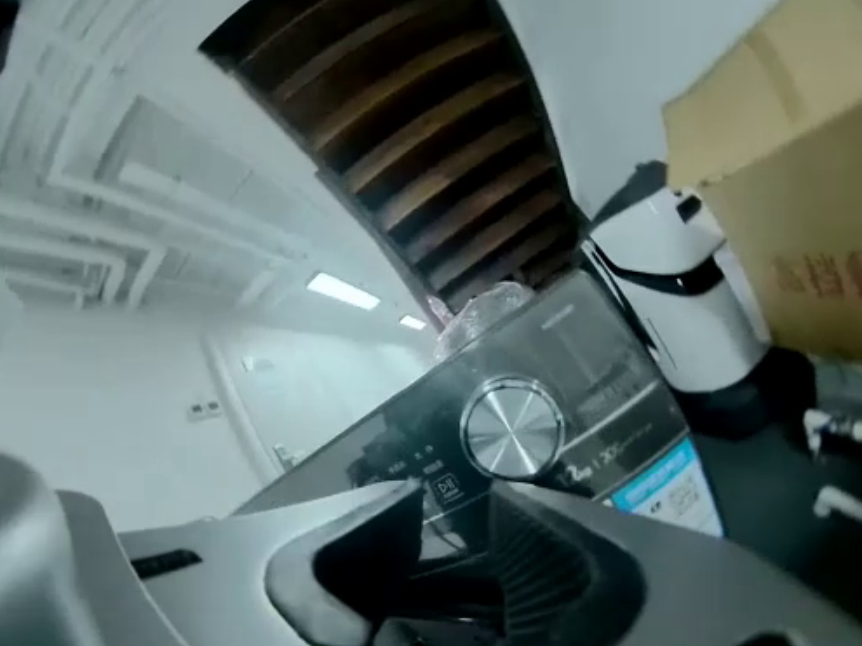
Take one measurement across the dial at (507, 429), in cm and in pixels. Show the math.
True size ≈ 6.4 cm
Edges: (460, 429), (565, 429)
Size in the image = 565 − 460 = 105 px
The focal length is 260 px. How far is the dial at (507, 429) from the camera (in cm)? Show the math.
Distance from the camera = focal length × true size ÷ size in the image = 260 × 6.4 ÷ 105 = 15.8 cm
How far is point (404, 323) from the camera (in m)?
4.784
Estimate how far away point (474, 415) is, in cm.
15.9
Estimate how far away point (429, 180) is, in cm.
131.1
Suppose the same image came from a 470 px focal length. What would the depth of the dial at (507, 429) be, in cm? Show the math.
Distance from the camera = focal length × true size ÷ size in the image = 470 × 6.4 ÷ 105 = 28.6 cm
